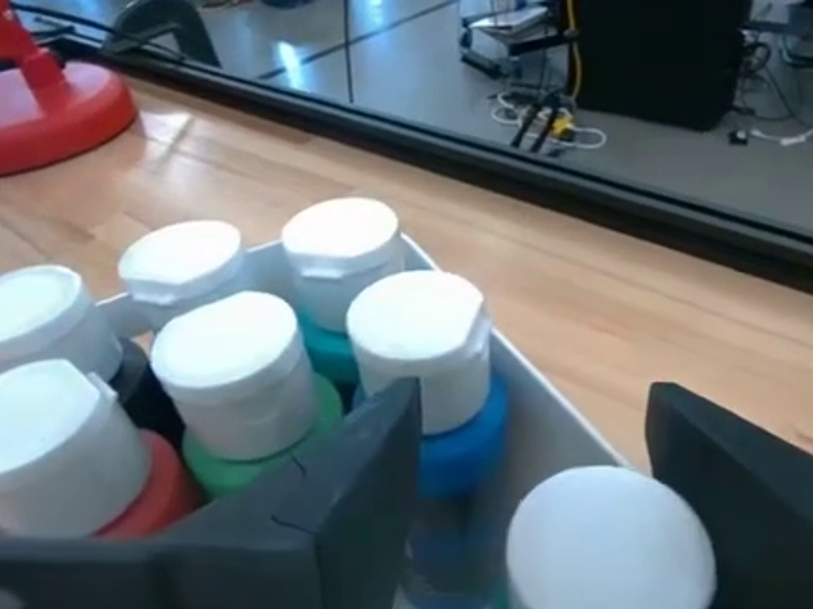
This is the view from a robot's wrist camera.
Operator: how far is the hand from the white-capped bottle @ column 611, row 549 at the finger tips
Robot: roughly 3.6 cm
